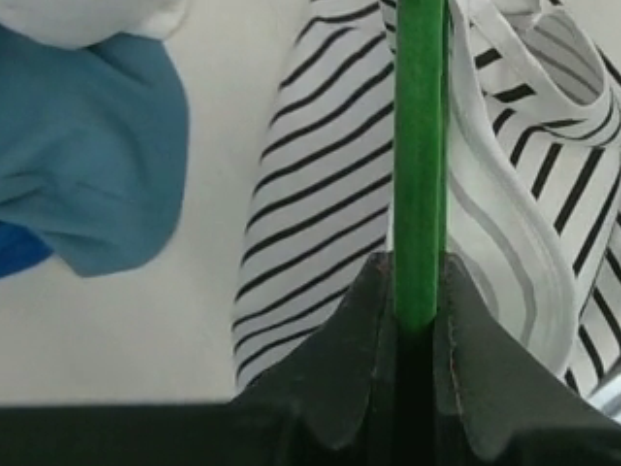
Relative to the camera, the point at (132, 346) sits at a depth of 46.8 cm.
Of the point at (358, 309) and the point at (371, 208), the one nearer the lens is the point at (358, 309).
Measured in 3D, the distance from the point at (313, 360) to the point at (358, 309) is 1.9 cm.
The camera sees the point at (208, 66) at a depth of 48.2 cm.
